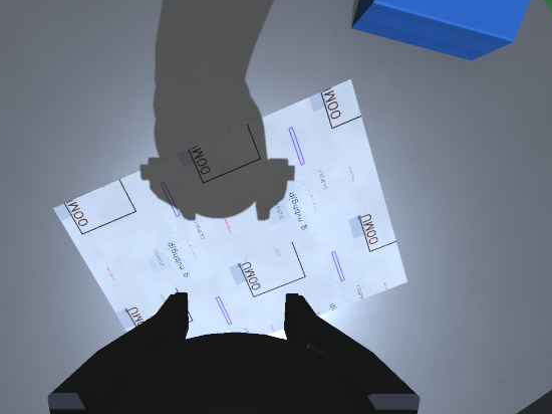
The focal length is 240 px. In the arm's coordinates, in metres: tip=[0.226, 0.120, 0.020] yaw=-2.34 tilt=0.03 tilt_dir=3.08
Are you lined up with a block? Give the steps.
Block: at (445, 13)
Where the gripper would land: (235, 249)
Offset right in the image ≈ 0.147 m
Offset up in the image ≈ 0.190 m
Image right, in the arm's axes = (cos(yaw), sin(yaw)) = (cos(-2.34), sin(-2.34)) = (-0.696, -0.718)
Image up, in the arm's axes = (-sin(yaw), cos(yaw)) = (0.718, -0.696)
Move = offset right · image right + offset up · image up = 0.147 · (-0.696, -0.718) + 0.190 · (0.718, -0.696) = (0.034, -0.238) m
New position = tip + move = (0.226, 0.120) + (0.034, -0.238) = (0.260, -0.118) m
Distance to move = √(0.034² + (-0.238)²) = 0.240 m
Lined up (within 0.02 m)? 0.240 ≥ 0.02, so no
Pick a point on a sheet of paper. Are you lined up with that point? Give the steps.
Sheet of paper: at (246, 223)
Where the gripper would land: (235, 249)
Offset right in the image ≈ 0.010 m
Offset up in the image ≈ 0.027 m
Image right, in the arm's axes = (cos(yaw), sin(yaw)) = (cos(-2.34), sin(-2.34)) = (-0.696, -0.718)
Image up, in the arm's axes = (-sin(yaw), cos(yaw)) = (0.718, -0.696)
Move = offset right · image right + offset up · image up = 0.010 · (-0.696, -0.718) + 0.027 · (0.718, -0.696) = (0.012, -0.026) m
New position = tip + move = (0.226, 0.120) + (0.012, -0.026) = (0.238, 0.094) m
Distance to move = √(0.012² + (-0.026)²) = 0.029 m
Lined up (within 0.02 m)? 0.029 ≥ 0.02, so no
